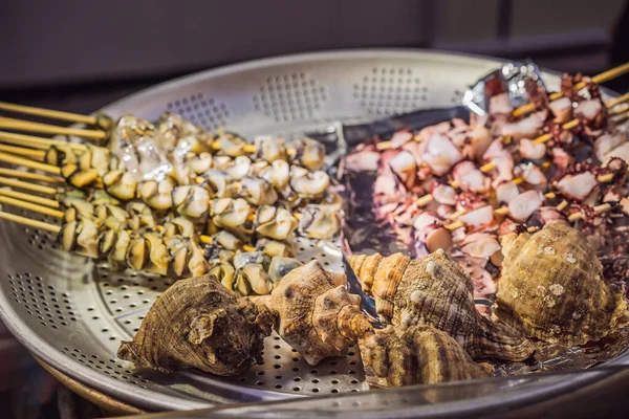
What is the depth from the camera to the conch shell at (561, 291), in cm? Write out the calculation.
Edges: (494, 304), (628, 305)
Physical size across the line of sight ≈ 8.3 cm
Size in pixels = √((628 − 494)² + (305 − 304)²) = 134 px
Focal length ≈ 770 px
Distance from the camera = focal length × physical size ÷ size in pixels = 770 × 8.3 ÷ 134 = 47.7 cm
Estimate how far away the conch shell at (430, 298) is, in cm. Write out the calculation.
Edges: (355, 276), (533, 345)
Physical size across the line of sight ≈ 11.5 cm
Size in pixels = √((533 − 355)² + (345 − 276)²) = 191 px
Distance from the camera = focal length × physical size ÷ size in pixels = 770 × 11.5 ÷ 191 = 46.4 cm
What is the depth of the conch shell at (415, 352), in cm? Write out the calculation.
Edges: (365, 378), (482, 367)
Physical size across the line of sight ≈ 6.5 cm
Size in pixels = √((482 − 365)² + (378 − 367)²) = 118 px
Distance from the camera = focal length × physical size ÷ size in pixels = 770 × 6.5 ÷ 118 = 42.4 cm
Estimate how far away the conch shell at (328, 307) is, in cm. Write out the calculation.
Edges: (288, 272), (345, 353)
Physical size across the line of sight ≈ 6.1 cm
Size in pixels = √((345 − 288)² + (353 − 272)²) = 99 px
Distance from the camera = focal length × physical size ÷ size in pixels = 770 × 6.1 ÷ 99 = 47.4 cm
